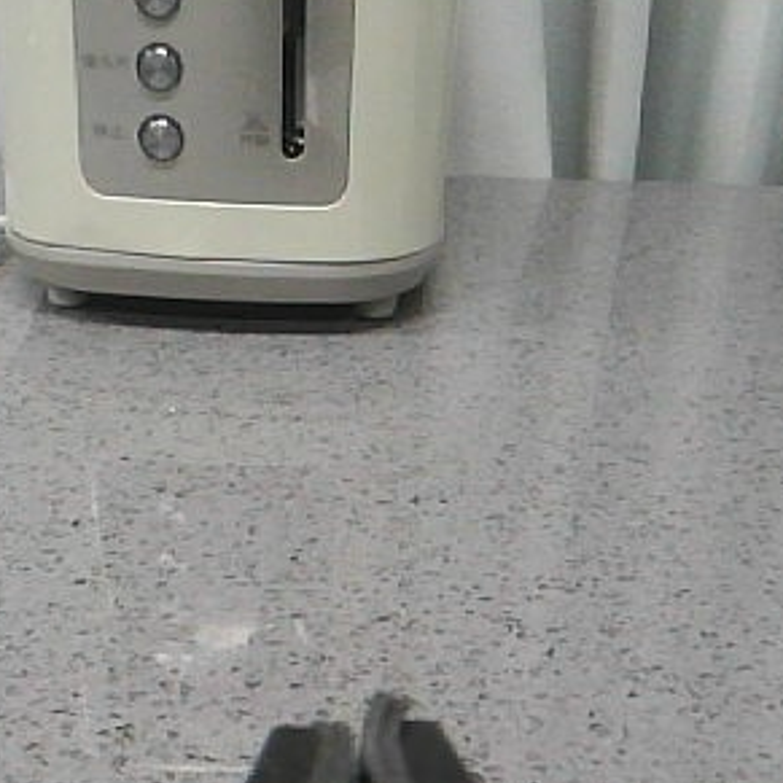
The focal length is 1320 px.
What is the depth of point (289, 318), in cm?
45.8
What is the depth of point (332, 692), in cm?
25.6
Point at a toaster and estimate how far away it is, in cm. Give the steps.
Location: (227, 87)
Endpoints: (6, 118), (445, 118)
Apparent size = 445 - 6 = 439 px
Actual size ≈ 13.9 cm
Depth = focal length * actual size / apparent size = 1320 * 13.9 / 439 = 41.8 cm
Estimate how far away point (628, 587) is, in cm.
29.6
